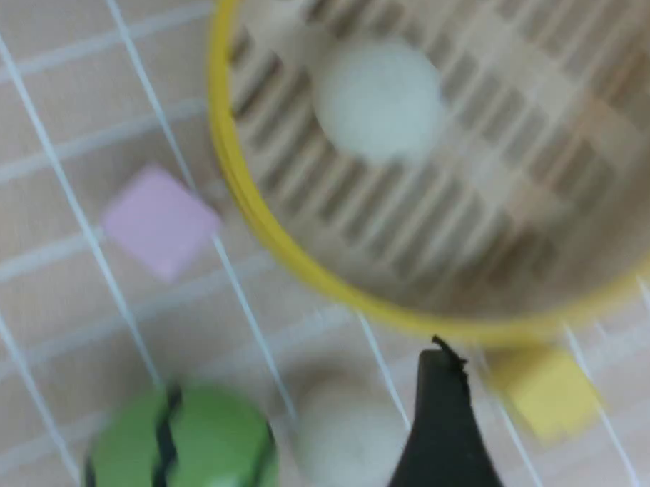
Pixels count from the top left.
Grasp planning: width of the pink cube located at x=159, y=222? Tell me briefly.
0.038 metres, roughly.
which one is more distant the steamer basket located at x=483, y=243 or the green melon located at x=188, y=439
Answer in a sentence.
The steamer basket is the more distant one.
